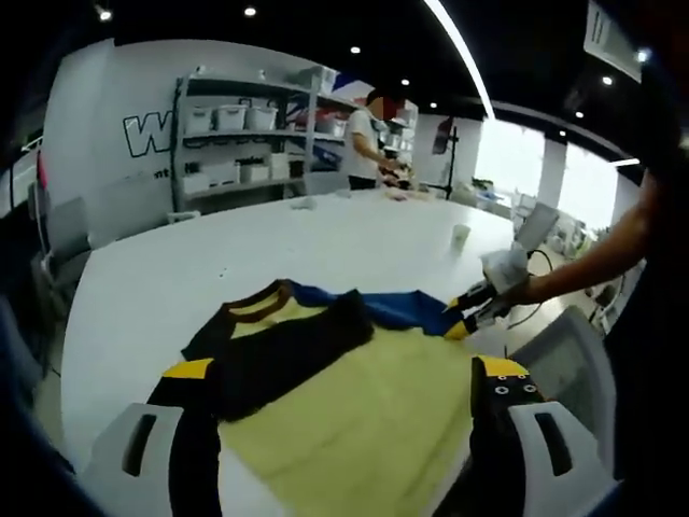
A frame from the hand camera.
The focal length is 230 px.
Tell me the distance between the camera and point (371, 113).
1.70 m
Depth check: which is nearer the camera, the black sleeve at (292, 361) or point (407, 396)?
point (407, 396)
Depth reading at point (275, 94)?
2.21 m
Hey, which is nearer the camera, point (340, 138) or point (338, 203)?
point (338, 203)
quick q: point (417, 145) under 10 m from the cam? (Y/N)
Y
dist point (417, 145) to the black sleeve at (292, 361)?
6.00 m
how far away is point (371, 113) from point (338, 203)
1.06 m
